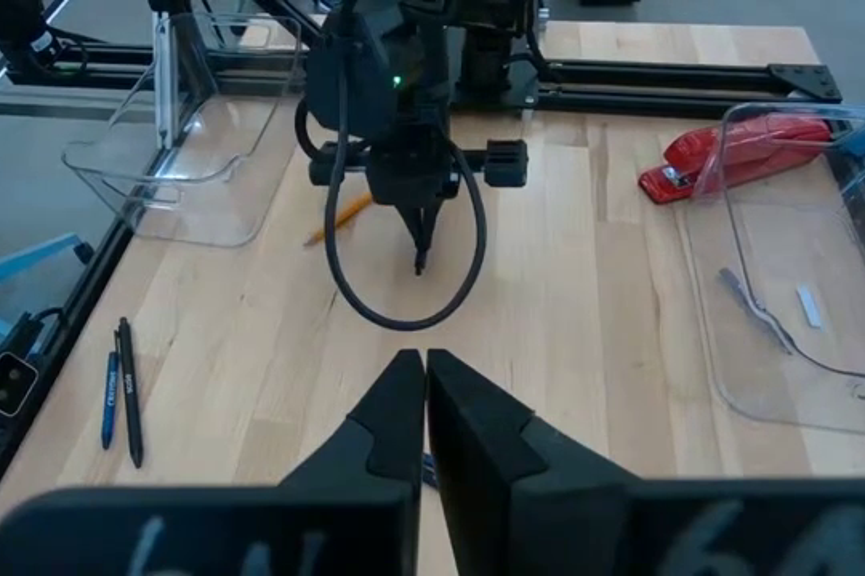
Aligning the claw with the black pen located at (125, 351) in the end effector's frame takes 9.5 in to the left and 6.4 in down.
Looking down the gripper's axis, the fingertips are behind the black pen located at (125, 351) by 12.5 in.
